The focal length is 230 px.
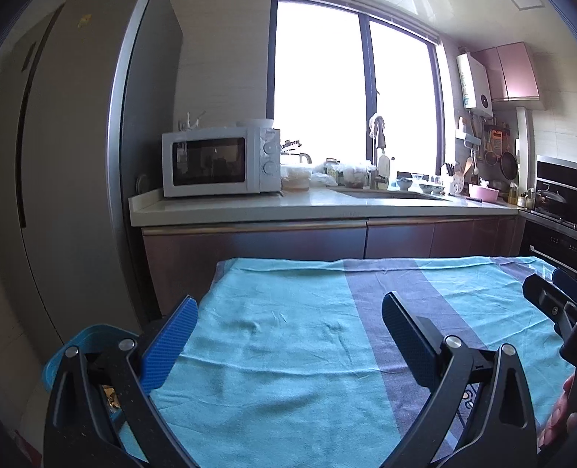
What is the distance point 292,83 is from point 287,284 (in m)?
1.24

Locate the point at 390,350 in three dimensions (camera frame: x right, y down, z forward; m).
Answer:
(0.126, 0.145, 0.235)

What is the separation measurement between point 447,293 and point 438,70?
2.00 meters

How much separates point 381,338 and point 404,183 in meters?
1.26

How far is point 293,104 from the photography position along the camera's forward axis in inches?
46.65

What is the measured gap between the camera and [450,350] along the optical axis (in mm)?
55

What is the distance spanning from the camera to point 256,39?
91.0 centimetres

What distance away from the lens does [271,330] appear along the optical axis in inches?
10.97

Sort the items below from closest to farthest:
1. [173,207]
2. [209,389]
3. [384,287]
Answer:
1. [209,389]
2. [384,287]
3. [173,207]

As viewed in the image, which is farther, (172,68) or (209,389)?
(172,68)

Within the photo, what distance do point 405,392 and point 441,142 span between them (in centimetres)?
191.7

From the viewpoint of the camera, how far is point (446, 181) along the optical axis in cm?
132.7

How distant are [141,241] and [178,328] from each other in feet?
2.27

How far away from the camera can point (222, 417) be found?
15.0 cm

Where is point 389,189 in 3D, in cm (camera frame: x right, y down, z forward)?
(59.8, -26.2, 124.1)

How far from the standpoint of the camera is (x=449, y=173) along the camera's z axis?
4.425ft

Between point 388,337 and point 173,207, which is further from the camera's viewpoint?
point 173,207

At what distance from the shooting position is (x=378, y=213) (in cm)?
71.7

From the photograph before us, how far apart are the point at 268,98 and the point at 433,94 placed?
136.5cm

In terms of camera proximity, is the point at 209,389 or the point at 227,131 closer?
the point at 209,389

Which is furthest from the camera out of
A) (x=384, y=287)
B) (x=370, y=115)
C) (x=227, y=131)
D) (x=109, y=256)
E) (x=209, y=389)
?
(x=370, y=115)

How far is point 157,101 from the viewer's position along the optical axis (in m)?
0.70

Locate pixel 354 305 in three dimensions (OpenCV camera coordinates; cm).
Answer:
(10.3, 11.1, 33.4)
